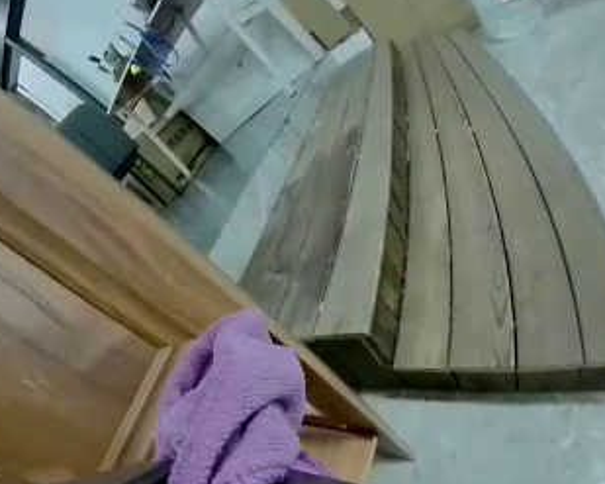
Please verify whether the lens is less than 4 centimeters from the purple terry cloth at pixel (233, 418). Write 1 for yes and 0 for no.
0

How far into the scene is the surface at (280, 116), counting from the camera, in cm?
124.1 centimeters

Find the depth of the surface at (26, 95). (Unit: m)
2.624 meters

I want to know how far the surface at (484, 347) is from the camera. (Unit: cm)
37.1 centimeters

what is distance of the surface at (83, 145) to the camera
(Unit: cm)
135.9 centimeters

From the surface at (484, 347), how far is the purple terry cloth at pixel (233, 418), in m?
0.418 meters

